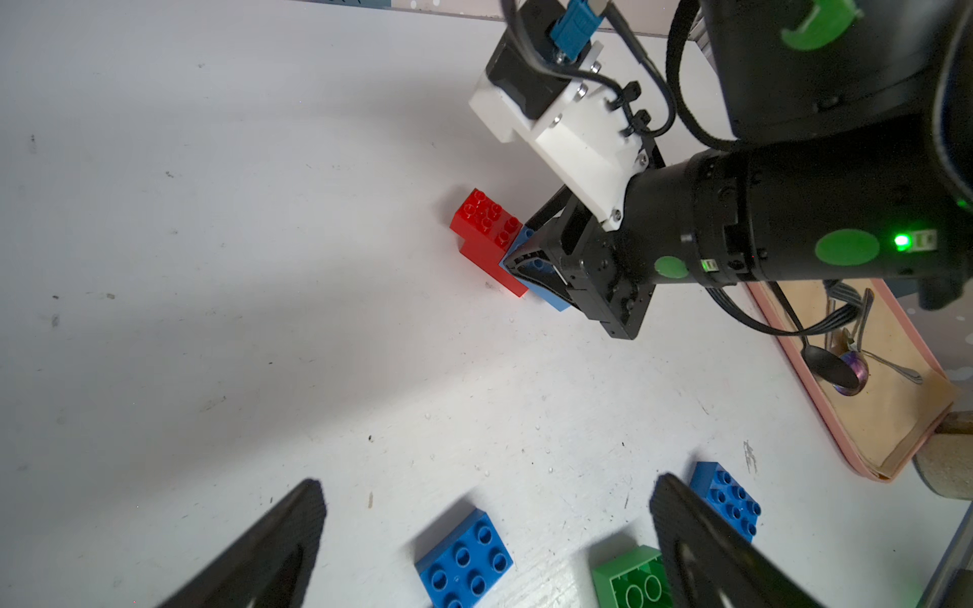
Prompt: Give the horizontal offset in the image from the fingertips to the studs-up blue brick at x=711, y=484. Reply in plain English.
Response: Compared with the fingertips, the studs-up blue brick at x=711, y=484 sits off to the side by 17.9 cm right.

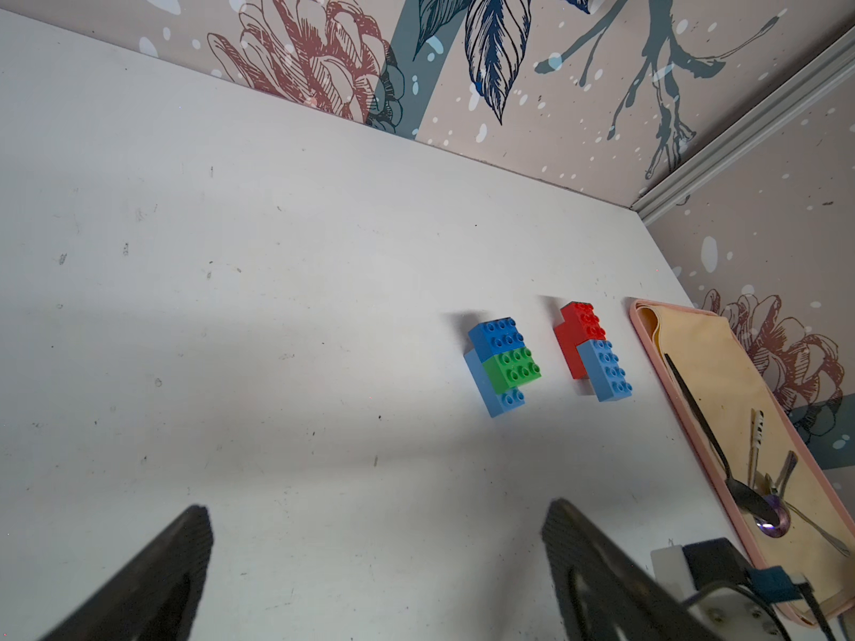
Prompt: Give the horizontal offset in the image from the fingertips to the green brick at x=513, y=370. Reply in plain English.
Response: Compared with the fingertips, the green brick at x=513, y=370 sits off to the side by 13.1 cm right.

